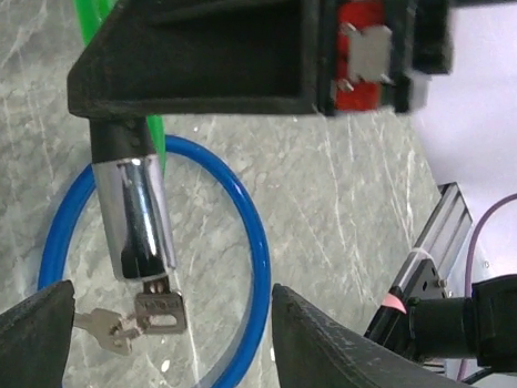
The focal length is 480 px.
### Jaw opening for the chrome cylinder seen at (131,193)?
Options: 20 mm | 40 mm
20 mm

